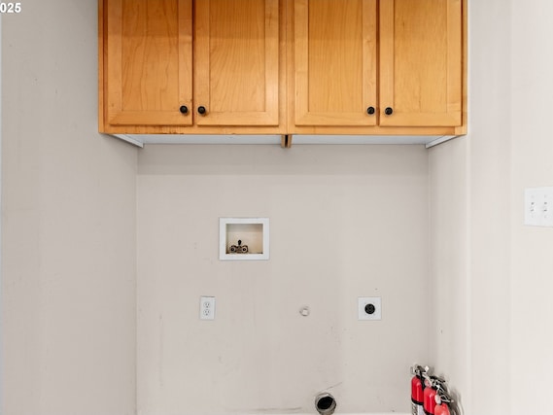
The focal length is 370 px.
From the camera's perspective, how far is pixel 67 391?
1.14 metres

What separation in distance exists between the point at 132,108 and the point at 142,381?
1203 millimetres

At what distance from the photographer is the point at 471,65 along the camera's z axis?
1289 millimetres

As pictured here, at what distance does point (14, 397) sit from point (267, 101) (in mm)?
1127

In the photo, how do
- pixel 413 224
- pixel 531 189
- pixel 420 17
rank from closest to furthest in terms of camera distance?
pixel 531 189 → pixel 420 17 → pixel 413 224

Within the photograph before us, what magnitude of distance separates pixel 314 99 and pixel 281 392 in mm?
1294

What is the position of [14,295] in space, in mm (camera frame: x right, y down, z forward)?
(-632, 213, 914)

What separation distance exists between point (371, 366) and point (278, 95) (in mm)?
1266

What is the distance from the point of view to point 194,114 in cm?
136

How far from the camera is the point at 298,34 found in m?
1.34

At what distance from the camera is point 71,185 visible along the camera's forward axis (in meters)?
1.17

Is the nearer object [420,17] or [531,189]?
[531,189]

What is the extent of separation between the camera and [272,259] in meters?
1.70

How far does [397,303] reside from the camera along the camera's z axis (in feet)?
5.54

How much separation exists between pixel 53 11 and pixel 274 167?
96 centimetres

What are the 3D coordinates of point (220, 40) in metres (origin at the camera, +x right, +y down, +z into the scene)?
(-0.20, -0.60, 1.35)

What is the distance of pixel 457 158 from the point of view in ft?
4.60

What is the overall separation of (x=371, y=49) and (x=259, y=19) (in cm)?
42

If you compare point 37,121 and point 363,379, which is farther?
point 363,379

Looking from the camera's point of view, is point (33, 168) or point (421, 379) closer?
point (33, 168)

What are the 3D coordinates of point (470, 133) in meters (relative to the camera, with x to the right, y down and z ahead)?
(0.70, -0.26, 1.31)

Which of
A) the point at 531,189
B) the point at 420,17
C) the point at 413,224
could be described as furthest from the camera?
the point at 413,224

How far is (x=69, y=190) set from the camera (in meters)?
1.16
